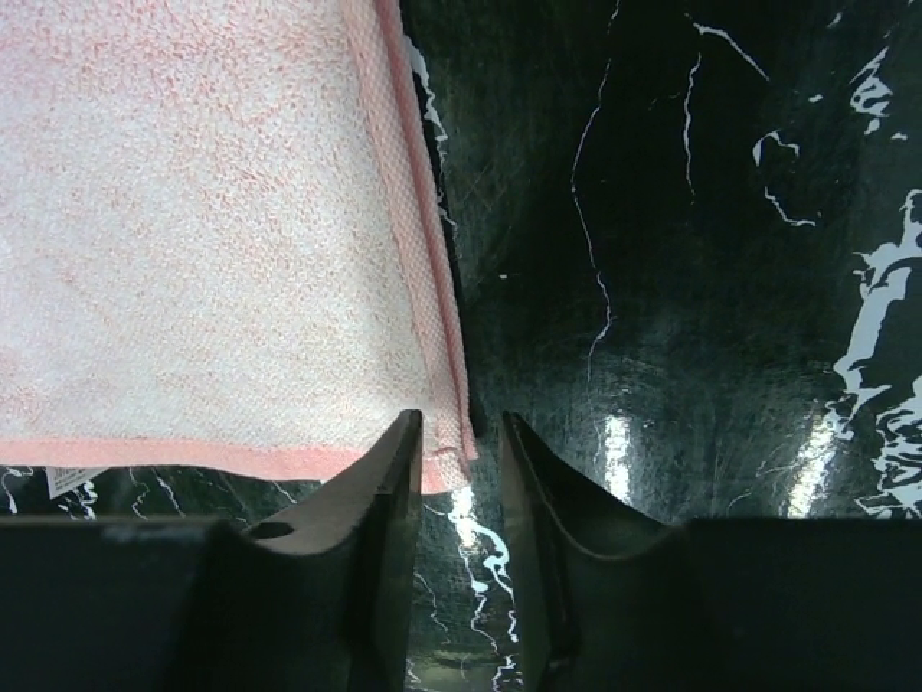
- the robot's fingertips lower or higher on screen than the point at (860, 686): higher
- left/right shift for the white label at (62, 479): left: 17 cm
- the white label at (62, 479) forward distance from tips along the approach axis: 3 cm
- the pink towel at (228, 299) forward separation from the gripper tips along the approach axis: 3 cm
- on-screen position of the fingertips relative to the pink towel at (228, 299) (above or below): below
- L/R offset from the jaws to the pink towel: left: 6 cm
